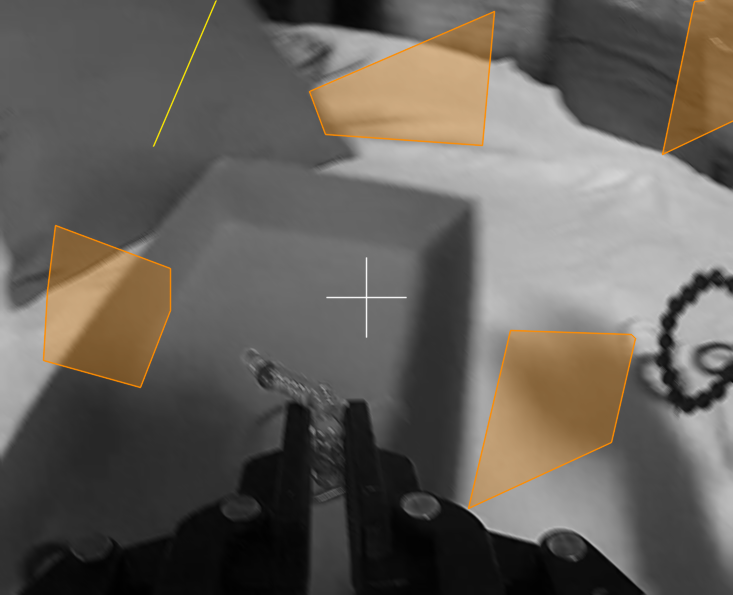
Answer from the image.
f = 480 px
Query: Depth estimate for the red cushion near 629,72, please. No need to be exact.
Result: 0.79 metres
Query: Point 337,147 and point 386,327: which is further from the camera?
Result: point 337,147
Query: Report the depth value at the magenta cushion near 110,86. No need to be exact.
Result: 0.31 metres
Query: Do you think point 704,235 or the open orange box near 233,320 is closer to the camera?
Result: the open orange box near 233,320
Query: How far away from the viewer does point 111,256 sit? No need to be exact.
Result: 0.35 metres
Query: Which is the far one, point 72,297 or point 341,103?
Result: point 341,103
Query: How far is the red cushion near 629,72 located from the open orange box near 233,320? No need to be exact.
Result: 0.94 metres
